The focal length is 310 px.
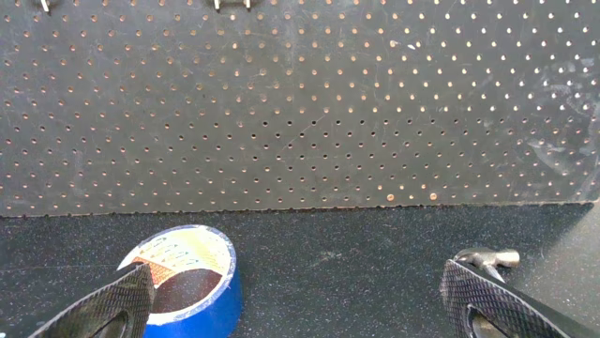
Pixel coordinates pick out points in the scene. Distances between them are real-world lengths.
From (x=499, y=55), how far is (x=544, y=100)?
0.075 metres

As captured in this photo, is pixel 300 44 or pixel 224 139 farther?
pixel 224 139

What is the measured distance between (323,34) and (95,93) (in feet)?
0.776

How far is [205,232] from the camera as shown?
0.843 feet

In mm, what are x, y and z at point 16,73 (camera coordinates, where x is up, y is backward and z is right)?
(96, -300, -276)

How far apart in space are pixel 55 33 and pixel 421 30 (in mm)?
348

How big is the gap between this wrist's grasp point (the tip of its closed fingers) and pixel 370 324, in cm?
17.7

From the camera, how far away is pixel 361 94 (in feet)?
1.032

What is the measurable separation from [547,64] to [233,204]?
365 mm

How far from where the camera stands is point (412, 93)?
0.316m

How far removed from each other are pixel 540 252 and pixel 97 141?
47.3 cm

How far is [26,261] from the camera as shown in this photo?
0.300m

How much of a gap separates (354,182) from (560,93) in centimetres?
23.5

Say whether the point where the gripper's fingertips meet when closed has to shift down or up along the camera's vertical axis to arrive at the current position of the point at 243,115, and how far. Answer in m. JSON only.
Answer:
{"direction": "up", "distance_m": 0.090}

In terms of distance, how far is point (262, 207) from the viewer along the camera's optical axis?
1.189 feet

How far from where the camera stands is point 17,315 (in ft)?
0.822

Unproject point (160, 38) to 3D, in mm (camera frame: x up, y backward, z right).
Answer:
(128, -291, -131)

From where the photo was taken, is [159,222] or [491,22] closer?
[491,22]

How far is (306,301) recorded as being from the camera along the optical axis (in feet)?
0.850

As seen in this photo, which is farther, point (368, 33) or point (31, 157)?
point (31, 157)

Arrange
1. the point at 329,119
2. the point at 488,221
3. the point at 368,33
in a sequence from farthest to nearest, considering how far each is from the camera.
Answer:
the point at 488,221 → the point at 329,119 → the point at 368,33

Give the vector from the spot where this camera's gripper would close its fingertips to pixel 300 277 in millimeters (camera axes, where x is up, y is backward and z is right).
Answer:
(-66, -182, 2)

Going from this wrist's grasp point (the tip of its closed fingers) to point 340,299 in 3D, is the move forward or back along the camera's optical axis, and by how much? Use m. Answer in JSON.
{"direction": "forward", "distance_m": 0.162}

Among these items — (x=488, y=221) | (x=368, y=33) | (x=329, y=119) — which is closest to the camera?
(x=368, y=33)

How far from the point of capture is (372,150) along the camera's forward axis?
1.111 ft

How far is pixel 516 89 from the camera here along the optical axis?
0.319 meters

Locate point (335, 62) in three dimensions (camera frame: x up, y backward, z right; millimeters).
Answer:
(108, -302, 37)
